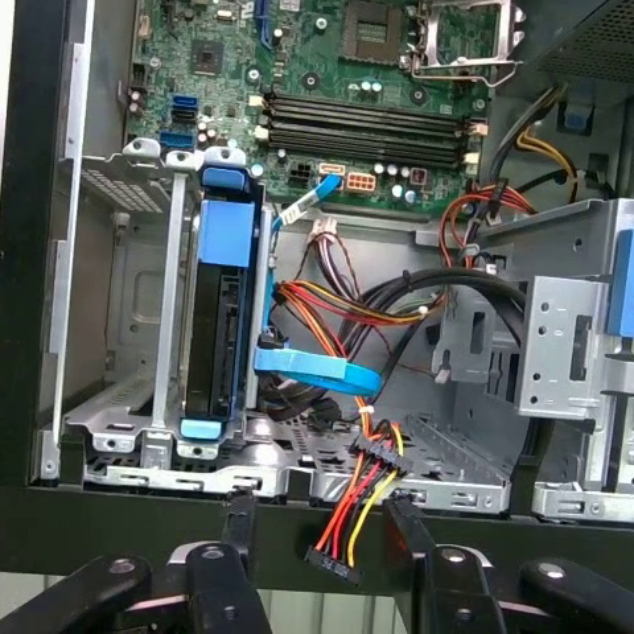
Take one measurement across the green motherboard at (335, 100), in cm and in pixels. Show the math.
Actual size ≈ 24.1 cm
Endpoints: (130, 81), (485, 114)
Apparent size = √((485 - 130)² + (114 - 81)²) = 357 px
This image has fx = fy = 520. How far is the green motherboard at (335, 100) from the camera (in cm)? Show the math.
Distance = focal length × actual size / apparent size = 520 × 24.1 / 357 = 35.1 cm
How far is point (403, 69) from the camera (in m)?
0.356
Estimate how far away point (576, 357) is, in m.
0.226
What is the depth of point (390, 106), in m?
0.352
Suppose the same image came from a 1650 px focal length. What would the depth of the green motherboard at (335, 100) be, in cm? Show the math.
Distance = focal length × actual size / apparent size = 1650 × 24.1 / 357 = 111.4 cm
